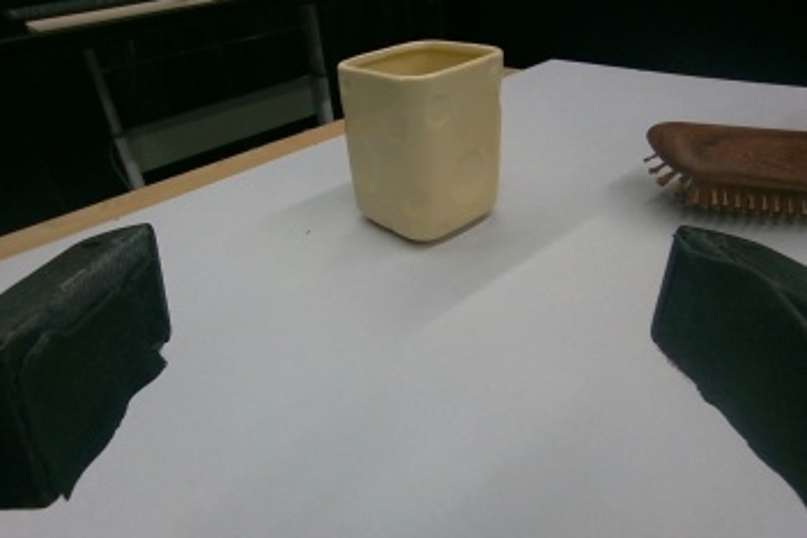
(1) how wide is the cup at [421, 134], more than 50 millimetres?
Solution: Yes
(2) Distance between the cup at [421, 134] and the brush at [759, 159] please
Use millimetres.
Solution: 216
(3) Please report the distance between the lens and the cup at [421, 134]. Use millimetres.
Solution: 282
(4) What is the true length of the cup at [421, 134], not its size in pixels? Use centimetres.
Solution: 14.0
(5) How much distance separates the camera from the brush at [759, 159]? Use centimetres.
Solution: 31.0
